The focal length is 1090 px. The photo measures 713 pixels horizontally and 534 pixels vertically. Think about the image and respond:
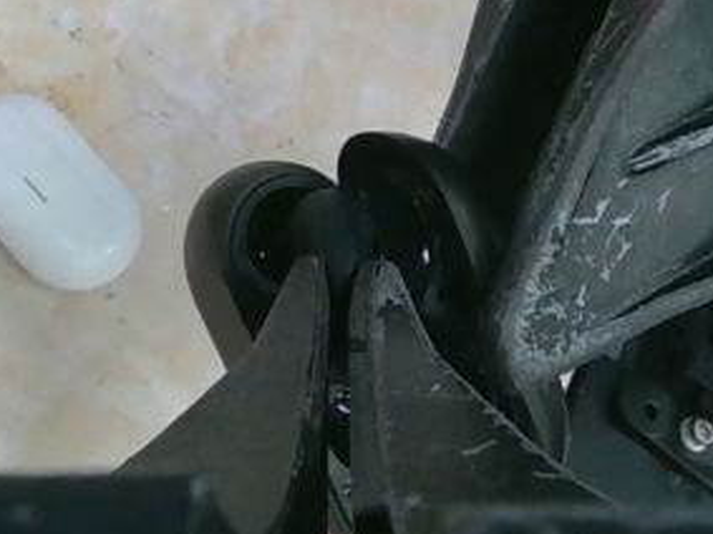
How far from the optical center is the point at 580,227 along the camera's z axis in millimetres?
156

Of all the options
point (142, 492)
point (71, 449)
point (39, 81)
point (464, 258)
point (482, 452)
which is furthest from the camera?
point (39, 81)

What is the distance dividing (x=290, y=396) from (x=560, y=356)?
69 mm

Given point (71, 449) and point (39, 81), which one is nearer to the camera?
point (71, 449)

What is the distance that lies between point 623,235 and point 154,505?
0.134m

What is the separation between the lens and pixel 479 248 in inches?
6.10

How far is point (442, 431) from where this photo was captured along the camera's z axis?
0.090 m

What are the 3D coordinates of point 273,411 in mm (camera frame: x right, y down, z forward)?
(-7, 12, 94)

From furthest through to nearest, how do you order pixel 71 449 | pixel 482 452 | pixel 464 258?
1. pixel 71 449
2. pixel 464 258
3. pixel 482 452

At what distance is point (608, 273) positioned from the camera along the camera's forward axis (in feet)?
0.524

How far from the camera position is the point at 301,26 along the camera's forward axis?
41.5cm

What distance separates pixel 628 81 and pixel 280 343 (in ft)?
0.234

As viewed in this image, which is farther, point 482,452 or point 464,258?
point 464,258

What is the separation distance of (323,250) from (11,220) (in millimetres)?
190

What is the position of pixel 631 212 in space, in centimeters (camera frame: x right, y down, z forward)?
(4.0, -0.8, 16.0)

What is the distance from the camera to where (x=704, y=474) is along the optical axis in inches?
16.68

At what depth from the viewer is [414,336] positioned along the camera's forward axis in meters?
0.115

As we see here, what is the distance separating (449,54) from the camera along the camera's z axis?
17.59 inches

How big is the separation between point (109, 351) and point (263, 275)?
7.63 inches

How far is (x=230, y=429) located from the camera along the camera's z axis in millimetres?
90

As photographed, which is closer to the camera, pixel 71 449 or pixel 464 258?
pixel 464 258

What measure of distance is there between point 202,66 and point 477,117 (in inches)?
8.96

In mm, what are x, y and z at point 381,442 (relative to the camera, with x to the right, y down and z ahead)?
(2, 14, 89)
